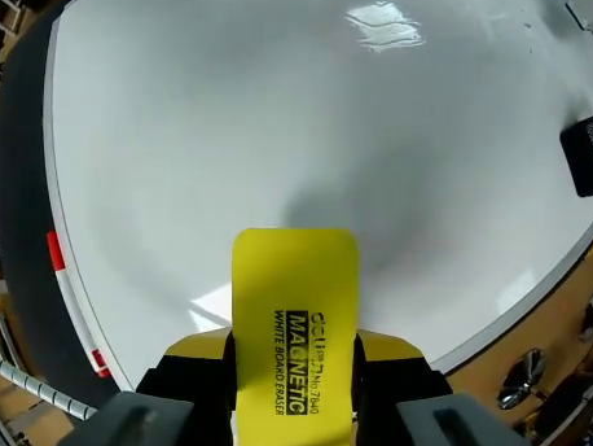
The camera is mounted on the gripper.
Query: What depth does the camera see the point at column 282, row 332 at?
Result: 3.6 inches
Query: How far does the camera sit from the point at column 442, row 139?
Result: 6.9 inches
Query: How far is the point at column 442, row 139 located from the point at column 279, row 16?
Result: 6.5 inches
Query: Kindly provide the distance between the point at column 170, row 213 and the point at column 282, row 332.
Result: 5.1 inches
Query: What's the 3D distance the point at column 255, row 77 to the point at column 328, row 192?
Result: 4.0 inches
Query: What's the distance from my viewpoint to the point at column 244, row 214?
Result: 7.0 inches
